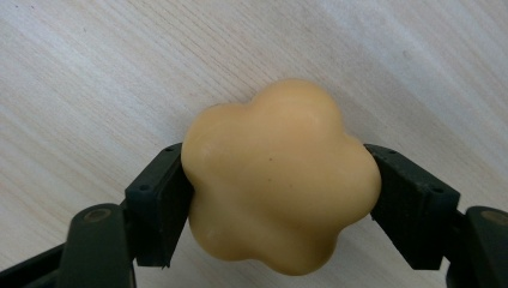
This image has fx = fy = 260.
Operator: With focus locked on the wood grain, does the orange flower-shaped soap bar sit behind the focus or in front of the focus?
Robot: in front of the focus
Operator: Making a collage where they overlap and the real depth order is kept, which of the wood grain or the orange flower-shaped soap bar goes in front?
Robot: the orange flower-shaped soap bar
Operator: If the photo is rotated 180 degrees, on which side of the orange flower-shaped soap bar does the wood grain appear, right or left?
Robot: right
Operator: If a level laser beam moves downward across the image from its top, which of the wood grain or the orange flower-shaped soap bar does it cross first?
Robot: the wood grain
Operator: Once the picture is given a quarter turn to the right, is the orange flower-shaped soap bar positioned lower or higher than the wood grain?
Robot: lower
